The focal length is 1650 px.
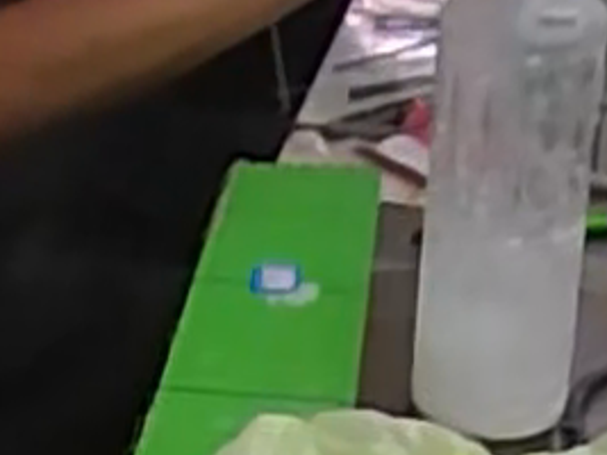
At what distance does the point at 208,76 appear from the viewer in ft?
3.825

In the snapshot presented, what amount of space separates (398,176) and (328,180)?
0.140 ft

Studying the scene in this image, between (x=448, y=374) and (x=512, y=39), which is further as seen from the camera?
(x=448, y=374)

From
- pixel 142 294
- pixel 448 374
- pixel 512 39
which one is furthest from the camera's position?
pixel 142 294

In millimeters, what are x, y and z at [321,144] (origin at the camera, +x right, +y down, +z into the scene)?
(11, -54, 1084)

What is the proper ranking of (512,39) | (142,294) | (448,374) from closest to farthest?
(512,39), (448,374), (142,294)

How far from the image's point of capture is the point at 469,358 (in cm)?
74.7

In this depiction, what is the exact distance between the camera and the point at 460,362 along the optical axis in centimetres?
75.2

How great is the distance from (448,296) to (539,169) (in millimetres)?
81

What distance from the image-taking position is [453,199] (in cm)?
69.0

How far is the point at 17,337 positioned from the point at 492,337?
577mm

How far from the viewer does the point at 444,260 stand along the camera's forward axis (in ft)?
2.333

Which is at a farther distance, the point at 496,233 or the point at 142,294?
the point at 142,294

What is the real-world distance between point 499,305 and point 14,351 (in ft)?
1.974

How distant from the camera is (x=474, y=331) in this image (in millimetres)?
735

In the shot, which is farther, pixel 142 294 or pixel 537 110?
pixel 142 294

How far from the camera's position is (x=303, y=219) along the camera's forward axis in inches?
37.62

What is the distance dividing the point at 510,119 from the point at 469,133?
18mm

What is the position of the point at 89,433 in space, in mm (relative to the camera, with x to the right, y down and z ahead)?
(-133, 129, 1023)

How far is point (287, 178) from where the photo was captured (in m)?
1.010

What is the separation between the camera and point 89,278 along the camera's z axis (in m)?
1.157

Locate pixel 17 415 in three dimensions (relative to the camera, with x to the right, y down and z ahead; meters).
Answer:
(-0.183, 0.120, 1.048)

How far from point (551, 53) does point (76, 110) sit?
0.512m
